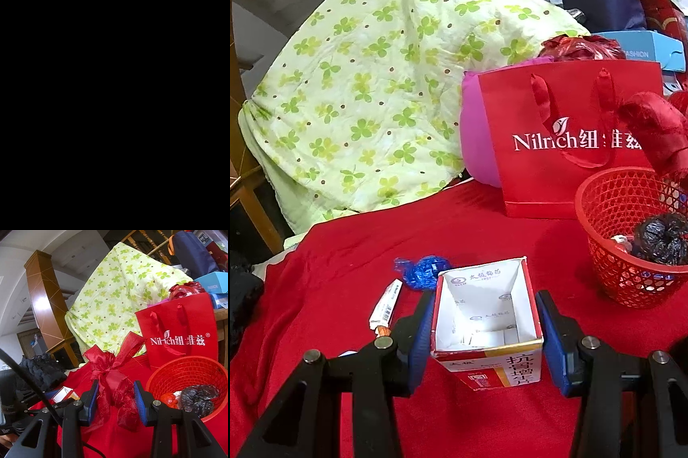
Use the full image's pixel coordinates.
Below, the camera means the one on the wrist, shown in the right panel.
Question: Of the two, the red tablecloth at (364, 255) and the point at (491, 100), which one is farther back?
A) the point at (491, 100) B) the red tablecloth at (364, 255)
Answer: B

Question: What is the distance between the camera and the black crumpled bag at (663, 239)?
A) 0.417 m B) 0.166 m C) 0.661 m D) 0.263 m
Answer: D

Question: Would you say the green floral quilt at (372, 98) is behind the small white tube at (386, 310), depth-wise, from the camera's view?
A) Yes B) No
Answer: A

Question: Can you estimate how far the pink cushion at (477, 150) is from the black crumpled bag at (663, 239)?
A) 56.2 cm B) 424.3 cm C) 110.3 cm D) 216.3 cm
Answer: A

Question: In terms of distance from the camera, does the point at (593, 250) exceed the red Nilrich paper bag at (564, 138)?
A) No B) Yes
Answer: A

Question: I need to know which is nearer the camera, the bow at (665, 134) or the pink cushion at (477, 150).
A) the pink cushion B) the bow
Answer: B

